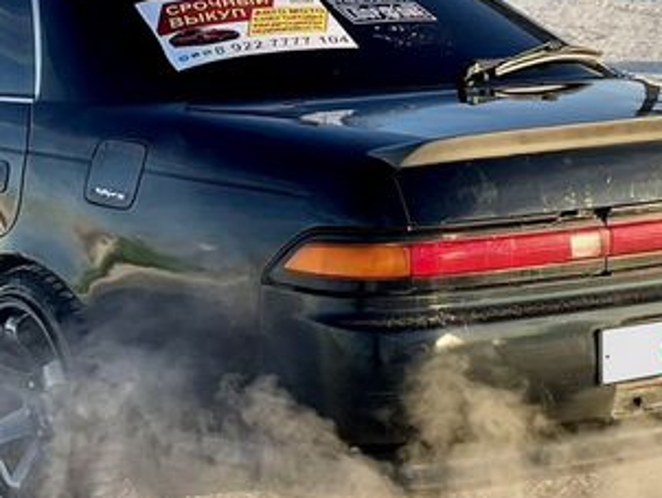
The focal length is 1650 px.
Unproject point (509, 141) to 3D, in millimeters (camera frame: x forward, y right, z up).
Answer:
(3545, 380, 229)

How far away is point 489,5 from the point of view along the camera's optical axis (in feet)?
16.2

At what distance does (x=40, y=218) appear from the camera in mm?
3951

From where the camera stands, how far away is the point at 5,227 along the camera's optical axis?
4050 millimetres

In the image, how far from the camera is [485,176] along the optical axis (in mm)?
3486

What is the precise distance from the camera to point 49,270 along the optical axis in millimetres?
3897

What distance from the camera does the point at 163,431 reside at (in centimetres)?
366

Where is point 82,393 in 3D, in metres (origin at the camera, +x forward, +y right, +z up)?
(3.79, -0.57, -0.33)

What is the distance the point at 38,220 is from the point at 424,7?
53.5 inches

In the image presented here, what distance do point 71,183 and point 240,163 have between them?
1.72ft

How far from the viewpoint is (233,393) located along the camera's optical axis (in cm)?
353

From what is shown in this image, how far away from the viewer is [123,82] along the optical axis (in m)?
4.02

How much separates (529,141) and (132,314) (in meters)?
0.96

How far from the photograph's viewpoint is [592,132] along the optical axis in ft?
12.0

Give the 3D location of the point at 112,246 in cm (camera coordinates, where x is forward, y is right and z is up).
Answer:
(376, -50, 0)

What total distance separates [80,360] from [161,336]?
10.1 inches

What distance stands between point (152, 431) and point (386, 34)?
138 cm

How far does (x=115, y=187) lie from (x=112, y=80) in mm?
358

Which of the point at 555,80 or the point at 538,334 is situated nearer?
the point at 538,334

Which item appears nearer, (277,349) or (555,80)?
(277,349)
